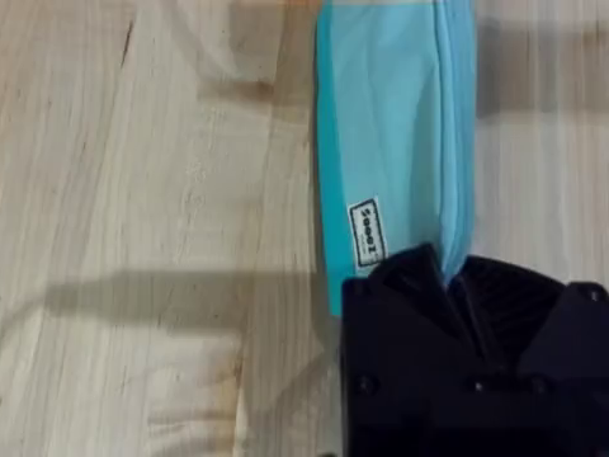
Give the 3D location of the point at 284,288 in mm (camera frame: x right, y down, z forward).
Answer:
(-11, 36, 277)

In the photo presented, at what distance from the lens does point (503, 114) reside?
1.082 feet

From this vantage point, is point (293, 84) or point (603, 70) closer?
point (293, 84)

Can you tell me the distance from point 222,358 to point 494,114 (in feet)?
0.819

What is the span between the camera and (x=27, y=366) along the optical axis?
24.8 cm

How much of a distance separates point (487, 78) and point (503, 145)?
5.3 centimetres

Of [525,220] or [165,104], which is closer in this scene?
[165,104]

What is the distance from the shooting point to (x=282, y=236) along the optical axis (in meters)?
0.284

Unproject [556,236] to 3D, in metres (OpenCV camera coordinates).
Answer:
(0.177, 0.006, 0.314)

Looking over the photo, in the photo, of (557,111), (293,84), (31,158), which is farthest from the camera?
(557,111)

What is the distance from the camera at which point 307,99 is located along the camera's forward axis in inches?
12.09

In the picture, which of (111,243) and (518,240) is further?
(518,240)

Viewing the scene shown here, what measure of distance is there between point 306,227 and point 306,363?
81 millimetres

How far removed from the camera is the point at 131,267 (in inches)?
10.48

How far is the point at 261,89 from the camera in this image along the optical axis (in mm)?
304

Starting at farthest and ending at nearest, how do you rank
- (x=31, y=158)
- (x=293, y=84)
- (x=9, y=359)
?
(x=293, y=84) → (x=31, y=158) → (x=9, y=359)

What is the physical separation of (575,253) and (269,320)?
21.8cm

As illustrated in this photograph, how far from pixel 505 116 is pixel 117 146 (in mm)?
264

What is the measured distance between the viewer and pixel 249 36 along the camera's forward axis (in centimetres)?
31.1

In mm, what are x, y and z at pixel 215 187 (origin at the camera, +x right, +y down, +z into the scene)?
(-54, -25, 284)

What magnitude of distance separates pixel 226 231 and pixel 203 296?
0.040m

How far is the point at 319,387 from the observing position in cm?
26.7

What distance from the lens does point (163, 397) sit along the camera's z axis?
0.832 ft
